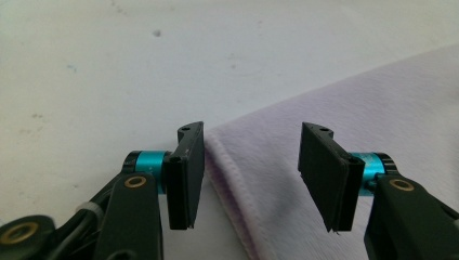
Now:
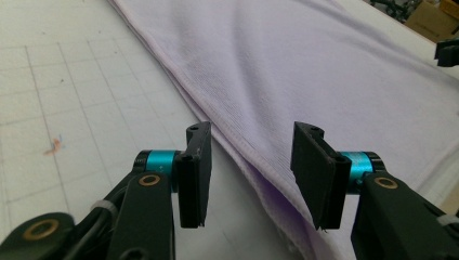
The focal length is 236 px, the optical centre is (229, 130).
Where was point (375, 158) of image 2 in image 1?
on the gripper
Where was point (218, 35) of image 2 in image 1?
hidden
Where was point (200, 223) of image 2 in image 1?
on the gripper
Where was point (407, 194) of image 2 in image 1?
on the gripper
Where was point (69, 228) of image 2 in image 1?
on the gripper
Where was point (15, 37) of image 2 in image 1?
out of view
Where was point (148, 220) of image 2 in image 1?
on the gripper
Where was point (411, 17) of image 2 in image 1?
out of view
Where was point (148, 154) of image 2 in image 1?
on the gripper
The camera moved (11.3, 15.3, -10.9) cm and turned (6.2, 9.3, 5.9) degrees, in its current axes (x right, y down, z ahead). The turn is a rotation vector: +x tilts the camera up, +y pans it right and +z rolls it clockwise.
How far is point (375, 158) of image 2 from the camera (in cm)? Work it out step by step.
Match in image 1: it moves with the camera, so can't triangulate
Depth: about 7.9 cm
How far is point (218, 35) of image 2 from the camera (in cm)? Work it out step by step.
Match in image 1: hidden, so can't triangulate
Depth: about 24.6 cm
